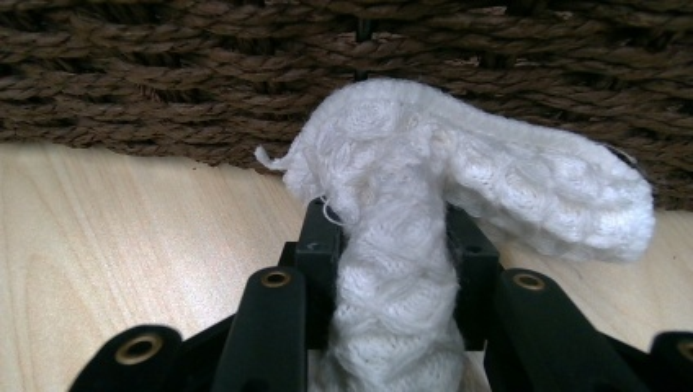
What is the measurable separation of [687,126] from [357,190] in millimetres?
96

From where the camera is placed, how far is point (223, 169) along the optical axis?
13.3 centimetres

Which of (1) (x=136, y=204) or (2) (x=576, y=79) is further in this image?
(1) (x=136, y=204)

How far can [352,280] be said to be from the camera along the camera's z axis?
0.215 feet

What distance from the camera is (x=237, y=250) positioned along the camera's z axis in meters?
0.122

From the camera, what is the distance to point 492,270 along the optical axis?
0.070 m

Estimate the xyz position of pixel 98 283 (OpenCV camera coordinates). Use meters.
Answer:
(-0.082, 0.029, 0.116)

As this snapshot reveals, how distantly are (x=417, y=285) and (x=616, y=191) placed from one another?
0.056 metres

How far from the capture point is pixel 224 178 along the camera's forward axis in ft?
0.433

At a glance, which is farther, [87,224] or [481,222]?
[87,224]

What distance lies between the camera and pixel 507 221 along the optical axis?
8.6cm

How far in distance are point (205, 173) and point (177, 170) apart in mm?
11

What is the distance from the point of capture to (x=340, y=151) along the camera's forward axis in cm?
8.1

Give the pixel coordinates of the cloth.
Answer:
(458, 164)

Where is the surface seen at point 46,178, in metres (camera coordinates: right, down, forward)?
(-0.110, -0.006, 0.129)

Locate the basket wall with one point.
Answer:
(247, 84)

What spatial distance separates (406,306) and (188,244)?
88 millimetres

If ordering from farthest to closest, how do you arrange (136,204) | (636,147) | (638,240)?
(136,204) → (636,147) → (638,240)

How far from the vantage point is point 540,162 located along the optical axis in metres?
0.083
